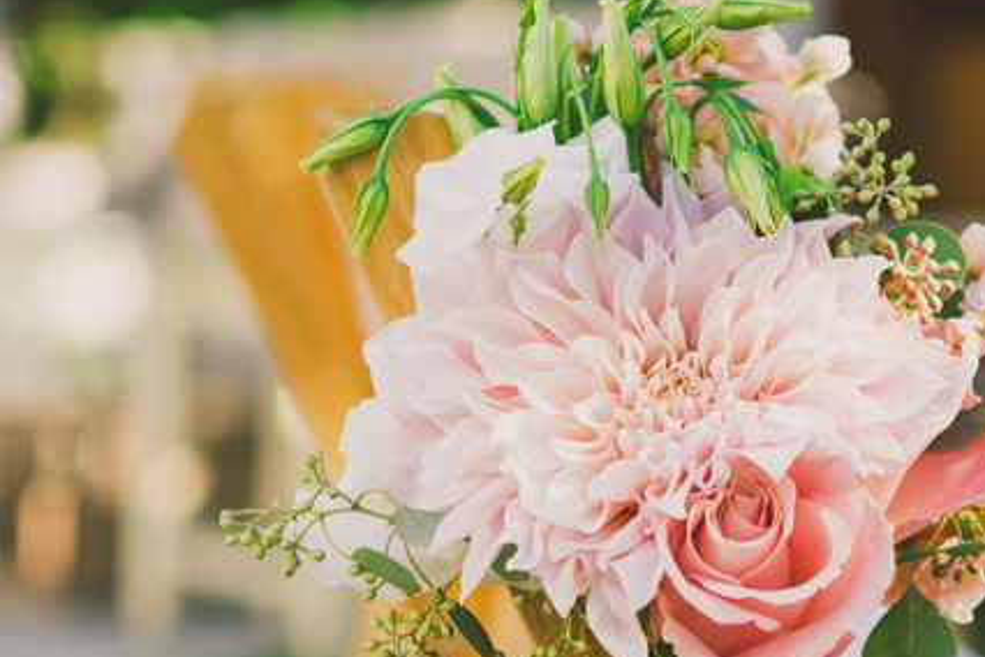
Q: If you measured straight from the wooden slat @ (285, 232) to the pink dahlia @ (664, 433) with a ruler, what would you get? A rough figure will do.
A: 17 inches
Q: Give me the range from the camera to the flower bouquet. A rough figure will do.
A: 33 inches
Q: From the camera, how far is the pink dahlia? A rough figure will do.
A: 33 inches
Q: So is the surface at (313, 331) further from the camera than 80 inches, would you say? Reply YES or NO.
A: NO
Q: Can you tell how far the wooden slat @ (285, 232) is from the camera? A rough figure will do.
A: 49 inches
